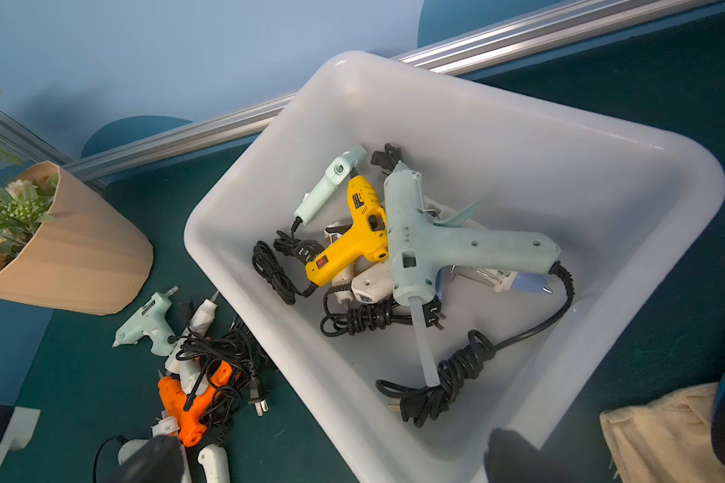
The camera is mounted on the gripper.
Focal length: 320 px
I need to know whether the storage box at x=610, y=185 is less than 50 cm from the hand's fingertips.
yes
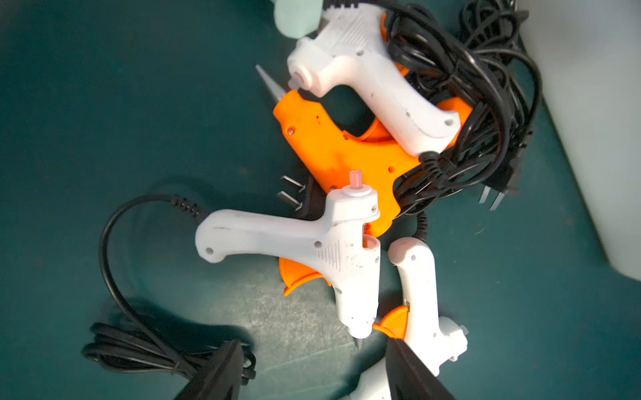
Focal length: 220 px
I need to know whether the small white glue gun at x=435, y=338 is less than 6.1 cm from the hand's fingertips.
no
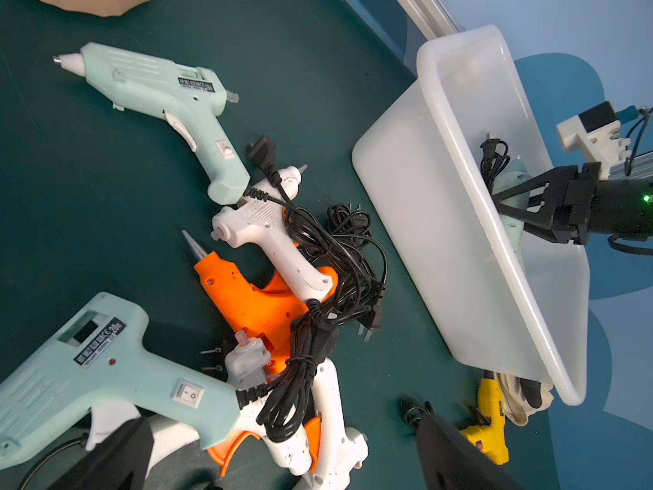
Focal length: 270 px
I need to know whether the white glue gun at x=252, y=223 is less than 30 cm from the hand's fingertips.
yes
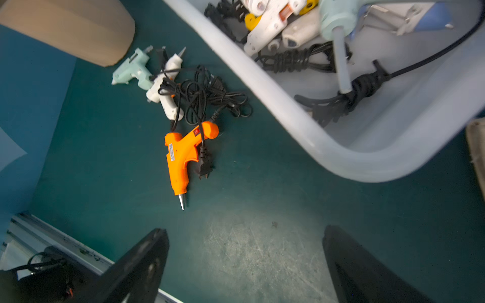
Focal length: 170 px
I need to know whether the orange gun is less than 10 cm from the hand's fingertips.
no
